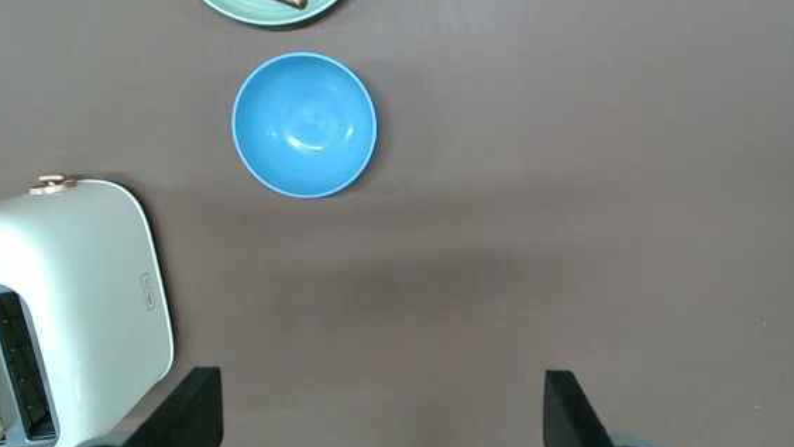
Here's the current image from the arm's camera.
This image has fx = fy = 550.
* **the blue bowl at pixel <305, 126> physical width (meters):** 0.13
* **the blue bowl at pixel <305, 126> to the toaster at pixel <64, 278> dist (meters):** 0.24
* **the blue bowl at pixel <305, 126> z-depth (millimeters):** 550
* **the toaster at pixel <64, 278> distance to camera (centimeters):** 43
